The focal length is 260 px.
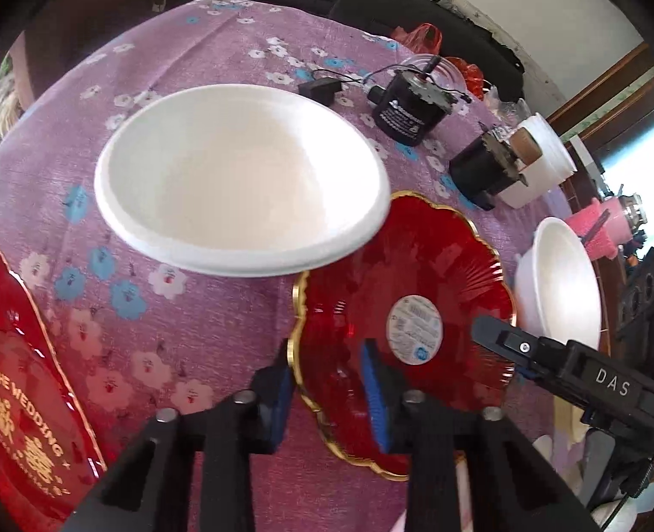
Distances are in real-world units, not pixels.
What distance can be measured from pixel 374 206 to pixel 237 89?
11.0 cm

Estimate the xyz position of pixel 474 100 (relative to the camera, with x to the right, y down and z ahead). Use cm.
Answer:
(26.2, -30.0, 34.7)

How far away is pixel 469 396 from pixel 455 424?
0.347 feet

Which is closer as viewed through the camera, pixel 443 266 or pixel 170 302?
pixel 170 302

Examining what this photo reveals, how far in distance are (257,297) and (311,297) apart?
0.03m

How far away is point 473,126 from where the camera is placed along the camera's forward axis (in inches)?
11.97

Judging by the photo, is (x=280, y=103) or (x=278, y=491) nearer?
(x=278, y=491)

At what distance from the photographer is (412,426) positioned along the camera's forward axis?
0.209 feet

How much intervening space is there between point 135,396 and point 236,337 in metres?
0.06

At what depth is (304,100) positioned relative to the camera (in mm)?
134

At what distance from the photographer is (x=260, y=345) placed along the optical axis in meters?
0.12

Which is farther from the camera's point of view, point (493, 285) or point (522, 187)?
point (522, 187)

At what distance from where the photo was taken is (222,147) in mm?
130

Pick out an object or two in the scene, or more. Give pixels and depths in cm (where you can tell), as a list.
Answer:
- smaller white bowl [561, 283]
- red scalloped glass plate [415, 297]
- large white foam bowl [240, 177]: 13.1 cm

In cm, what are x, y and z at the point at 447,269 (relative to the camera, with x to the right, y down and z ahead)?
(8.2, 0.2, 16.6)

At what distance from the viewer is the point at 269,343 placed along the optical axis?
12.4 centimetres

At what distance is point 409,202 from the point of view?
142mm

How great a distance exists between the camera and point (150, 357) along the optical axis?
100 millimetres
